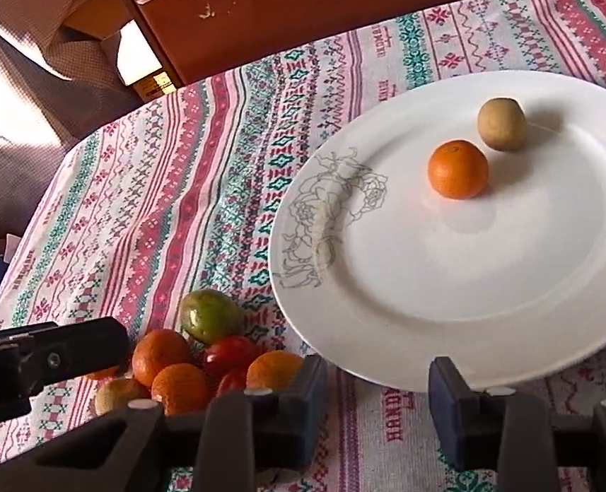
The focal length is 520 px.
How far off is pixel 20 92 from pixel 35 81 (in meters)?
0.02

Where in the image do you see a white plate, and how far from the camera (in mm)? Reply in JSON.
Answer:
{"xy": [556, 277], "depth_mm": 199}

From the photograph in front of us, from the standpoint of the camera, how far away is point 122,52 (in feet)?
1.97

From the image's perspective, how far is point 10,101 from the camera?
56.5 cm

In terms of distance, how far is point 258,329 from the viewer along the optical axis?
25.6cm

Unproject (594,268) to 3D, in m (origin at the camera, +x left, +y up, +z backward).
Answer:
(-0.118, -0.009, -0.192)

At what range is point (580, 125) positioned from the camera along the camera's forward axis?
9.51 inches

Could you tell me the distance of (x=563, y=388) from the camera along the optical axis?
173 mm

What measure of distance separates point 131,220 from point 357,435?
0.25 meters

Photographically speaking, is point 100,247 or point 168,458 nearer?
point 168,458

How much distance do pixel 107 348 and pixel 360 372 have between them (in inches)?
5.11

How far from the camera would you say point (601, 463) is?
0.07 metres

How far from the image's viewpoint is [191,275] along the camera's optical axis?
30.6 centimetres

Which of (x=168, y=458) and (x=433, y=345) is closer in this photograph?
(x=168, y=458)

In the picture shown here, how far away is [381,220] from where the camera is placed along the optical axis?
265mm

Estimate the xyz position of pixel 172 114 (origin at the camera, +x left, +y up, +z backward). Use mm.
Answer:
(116, 114, -444)

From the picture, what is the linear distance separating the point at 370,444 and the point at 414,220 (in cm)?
11.3

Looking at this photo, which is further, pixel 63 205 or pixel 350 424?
pixel 63 205
